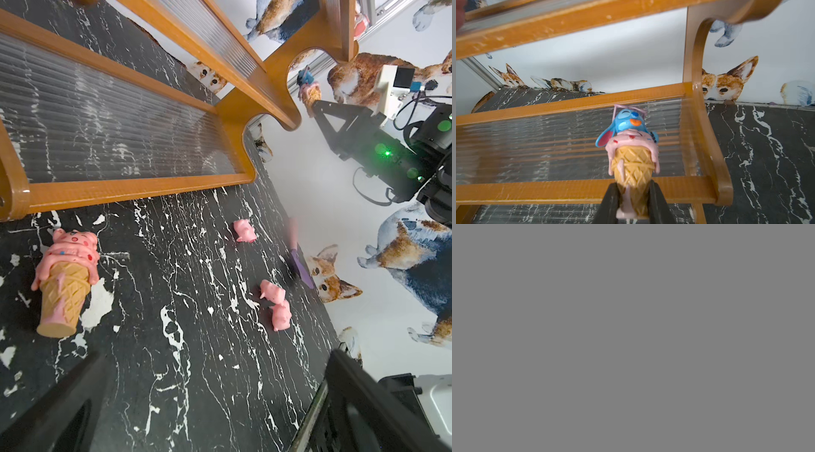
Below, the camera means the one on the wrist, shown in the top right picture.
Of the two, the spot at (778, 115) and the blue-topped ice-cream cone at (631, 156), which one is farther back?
the spot at (778, 115)

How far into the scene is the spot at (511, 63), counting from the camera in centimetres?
56.1 cm

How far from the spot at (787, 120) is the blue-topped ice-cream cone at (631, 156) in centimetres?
40.0 cm

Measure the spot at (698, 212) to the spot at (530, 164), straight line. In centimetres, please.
39.5 cm

